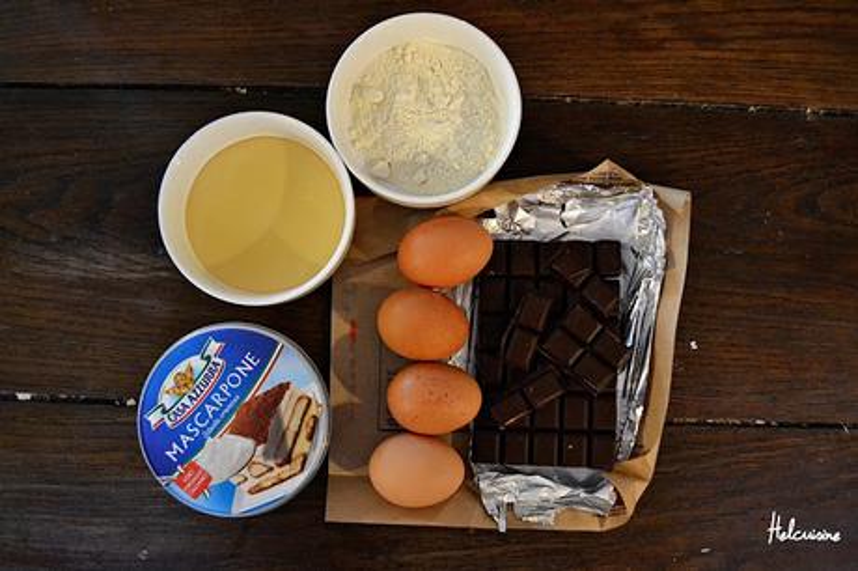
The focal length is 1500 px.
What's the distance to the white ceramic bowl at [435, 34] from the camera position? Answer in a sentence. It's about 879 mm away.
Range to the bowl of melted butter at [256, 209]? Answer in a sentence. The depth is 879 mm.
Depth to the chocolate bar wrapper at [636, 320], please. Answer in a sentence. I'd estimate 894 mm.
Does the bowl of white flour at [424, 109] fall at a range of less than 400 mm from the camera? No
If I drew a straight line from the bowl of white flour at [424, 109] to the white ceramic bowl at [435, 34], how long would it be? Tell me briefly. ~44 mm
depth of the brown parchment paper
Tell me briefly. Roughly 897 mm from the viewpoint.
